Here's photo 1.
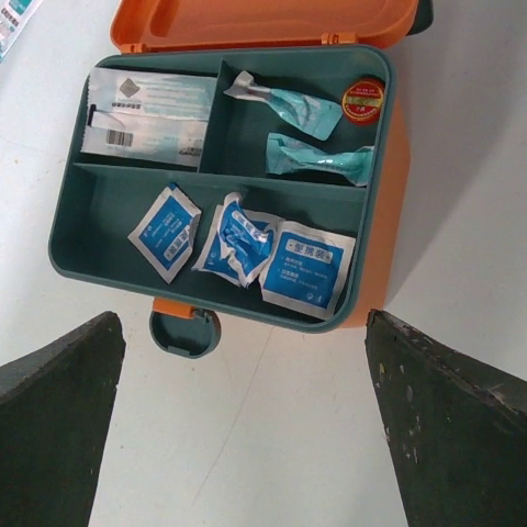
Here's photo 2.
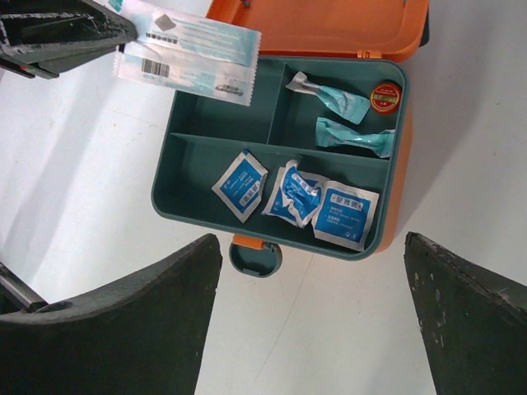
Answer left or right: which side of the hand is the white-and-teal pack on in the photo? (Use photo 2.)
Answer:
Right
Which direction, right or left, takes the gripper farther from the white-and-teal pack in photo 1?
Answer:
Right
